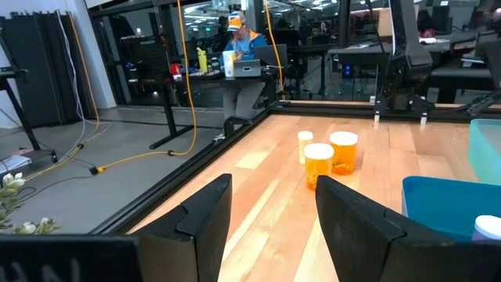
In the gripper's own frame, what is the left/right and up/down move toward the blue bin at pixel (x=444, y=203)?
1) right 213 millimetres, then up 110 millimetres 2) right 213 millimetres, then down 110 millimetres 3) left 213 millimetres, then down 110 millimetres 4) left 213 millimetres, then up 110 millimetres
2)
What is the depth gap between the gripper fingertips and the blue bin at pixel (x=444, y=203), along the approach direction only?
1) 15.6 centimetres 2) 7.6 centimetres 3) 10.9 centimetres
1)
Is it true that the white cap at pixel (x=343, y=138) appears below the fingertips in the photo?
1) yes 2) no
2)
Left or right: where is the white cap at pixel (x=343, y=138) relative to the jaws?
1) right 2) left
1)
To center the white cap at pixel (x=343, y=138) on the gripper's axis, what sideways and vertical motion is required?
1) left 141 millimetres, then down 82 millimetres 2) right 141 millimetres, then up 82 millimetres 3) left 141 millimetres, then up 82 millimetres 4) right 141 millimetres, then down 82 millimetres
4)
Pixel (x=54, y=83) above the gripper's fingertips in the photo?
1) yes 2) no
1)
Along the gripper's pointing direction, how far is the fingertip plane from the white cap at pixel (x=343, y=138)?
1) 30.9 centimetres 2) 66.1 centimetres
1)
